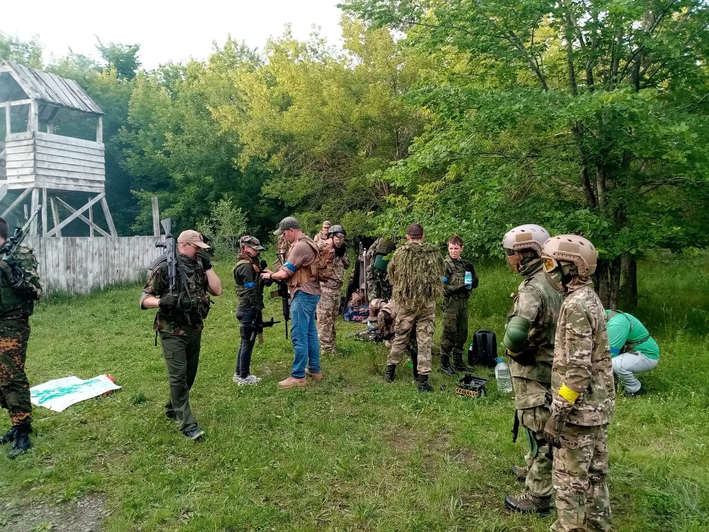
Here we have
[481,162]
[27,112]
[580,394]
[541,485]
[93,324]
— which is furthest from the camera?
[27,112]

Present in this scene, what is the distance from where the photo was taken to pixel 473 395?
5.68m

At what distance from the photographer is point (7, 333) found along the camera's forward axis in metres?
4.47

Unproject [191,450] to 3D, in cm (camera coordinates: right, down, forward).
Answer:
(-152, 171, 445)

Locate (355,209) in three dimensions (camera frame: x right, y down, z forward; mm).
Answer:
(45, -1830, 15414)

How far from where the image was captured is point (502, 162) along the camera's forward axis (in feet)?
25.5

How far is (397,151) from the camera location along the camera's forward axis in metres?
13.9

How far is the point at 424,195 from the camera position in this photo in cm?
1066

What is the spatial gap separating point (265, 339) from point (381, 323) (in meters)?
2.63

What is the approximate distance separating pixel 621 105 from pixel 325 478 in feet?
17.1

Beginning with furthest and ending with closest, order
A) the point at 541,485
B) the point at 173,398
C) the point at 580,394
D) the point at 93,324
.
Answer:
1. the point at 93,324
2. the point at 173,398
3. the point at 541,485
4. the point at 580,394

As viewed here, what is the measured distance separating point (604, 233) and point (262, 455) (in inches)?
212

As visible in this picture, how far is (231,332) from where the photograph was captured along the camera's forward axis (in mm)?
9594

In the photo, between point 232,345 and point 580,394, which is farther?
point 232,345

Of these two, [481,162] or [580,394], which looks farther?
[481,162]

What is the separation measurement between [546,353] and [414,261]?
2817 millimetres

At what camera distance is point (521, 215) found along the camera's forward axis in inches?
293

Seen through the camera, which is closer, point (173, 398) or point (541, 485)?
point (541, 485)

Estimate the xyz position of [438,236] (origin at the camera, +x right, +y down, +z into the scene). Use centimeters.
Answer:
(130, -46, 741)

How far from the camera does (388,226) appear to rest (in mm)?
8227

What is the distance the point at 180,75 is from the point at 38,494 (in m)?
31.7

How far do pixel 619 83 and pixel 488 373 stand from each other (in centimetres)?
438

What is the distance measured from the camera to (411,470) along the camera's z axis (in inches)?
159
